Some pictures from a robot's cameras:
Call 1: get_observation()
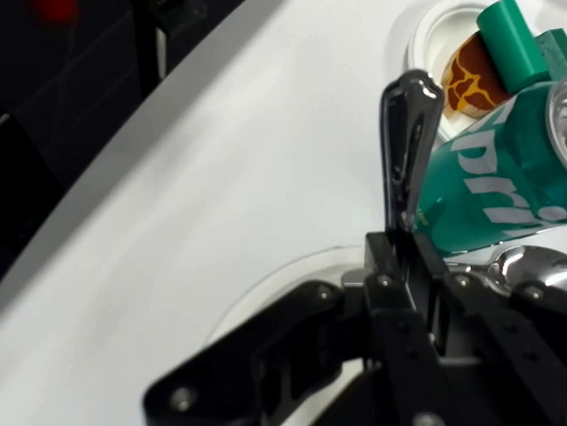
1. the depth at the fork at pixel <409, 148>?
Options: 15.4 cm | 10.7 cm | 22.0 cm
15.4 cm
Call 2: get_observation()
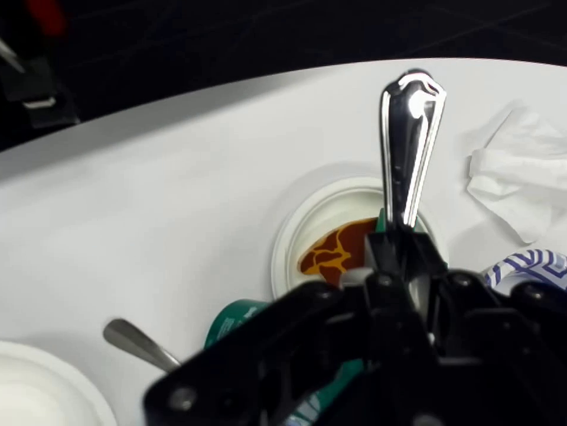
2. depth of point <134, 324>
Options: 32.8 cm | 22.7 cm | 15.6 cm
32.8 cm
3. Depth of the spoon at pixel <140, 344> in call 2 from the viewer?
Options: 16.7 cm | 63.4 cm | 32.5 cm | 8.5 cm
32.5 cm
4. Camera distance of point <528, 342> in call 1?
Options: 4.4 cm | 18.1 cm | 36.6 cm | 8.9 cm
8.9 cm
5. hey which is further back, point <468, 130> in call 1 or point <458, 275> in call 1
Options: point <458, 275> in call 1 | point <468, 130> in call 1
point <468, 130> in call 1
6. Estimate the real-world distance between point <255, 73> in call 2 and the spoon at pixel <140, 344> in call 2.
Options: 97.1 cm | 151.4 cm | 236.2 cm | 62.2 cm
97.1 cm
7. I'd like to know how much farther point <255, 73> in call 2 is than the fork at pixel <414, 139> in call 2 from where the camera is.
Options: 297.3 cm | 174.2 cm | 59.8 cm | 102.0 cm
102.0 cm
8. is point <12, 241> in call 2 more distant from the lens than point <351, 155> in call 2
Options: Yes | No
No
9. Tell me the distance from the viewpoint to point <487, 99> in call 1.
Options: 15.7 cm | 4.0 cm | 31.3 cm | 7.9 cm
31.3 cm
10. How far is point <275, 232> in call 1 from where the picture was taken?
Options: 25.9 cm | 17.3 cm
25.9 cm
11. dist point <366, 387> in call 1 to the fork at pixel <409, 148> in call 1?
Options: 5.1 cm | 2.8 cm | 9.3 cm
9.3 cm
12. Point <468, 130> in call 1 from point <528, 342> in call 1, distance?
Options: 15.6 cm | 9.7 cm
15.6 cm
